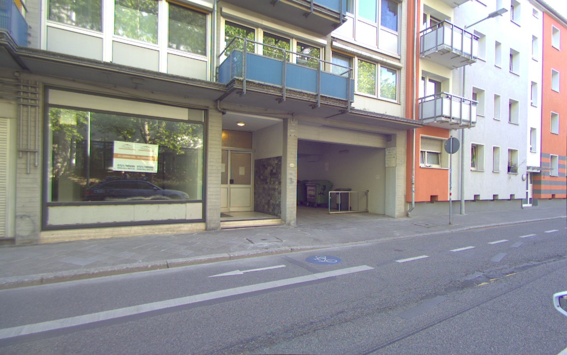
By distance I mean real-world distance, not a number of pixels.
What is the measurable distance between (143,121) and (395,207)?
9.86m

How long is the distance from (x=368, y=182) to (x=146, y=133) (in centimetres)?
953

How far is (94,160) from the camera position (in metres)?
18.6

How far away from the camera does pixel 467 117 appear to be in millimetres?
12527

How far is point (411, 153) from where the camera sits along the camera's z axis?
1217 centimetres

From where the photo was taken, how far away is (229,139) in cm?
1104

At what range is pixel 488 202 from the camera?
16.0m

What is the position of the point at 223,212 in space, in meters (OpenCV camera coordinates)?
(-2.30, 1.16, 10.79)

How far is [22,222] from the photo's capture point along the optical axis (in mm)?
6171

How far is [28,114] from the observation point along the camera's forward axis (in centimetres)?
621

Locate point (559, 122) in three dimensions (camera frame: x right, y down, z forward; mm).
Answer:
(19238, -3861, 20458)

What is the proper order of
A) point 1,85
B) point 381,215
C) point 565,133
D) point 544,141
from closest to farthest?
point 1,85 → point 381,215 → point 544,141 → point 565,133

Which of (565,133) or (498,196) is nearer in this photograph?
(498,196)

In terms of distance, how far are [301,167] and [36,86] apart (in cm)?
1380

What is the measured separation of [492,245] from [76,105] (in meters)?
10.5

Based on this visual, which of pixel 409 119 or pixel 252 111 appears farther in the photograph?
pixel 409 119

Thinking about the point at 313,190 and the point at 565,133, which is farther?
the point at 565,133

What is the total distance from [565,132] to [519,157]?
7759 mm

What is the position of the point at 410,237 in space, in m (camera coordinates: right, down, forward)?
(3.60, 1.59, 8.36)

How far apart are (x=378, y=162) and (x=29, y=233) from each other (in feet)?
39.2

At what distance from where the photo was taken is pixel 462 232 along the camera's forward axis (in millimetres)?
9179

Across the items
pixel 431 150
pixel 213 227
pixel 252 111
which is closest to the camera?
pixel 213 227

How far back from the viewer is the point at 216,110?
825 cm
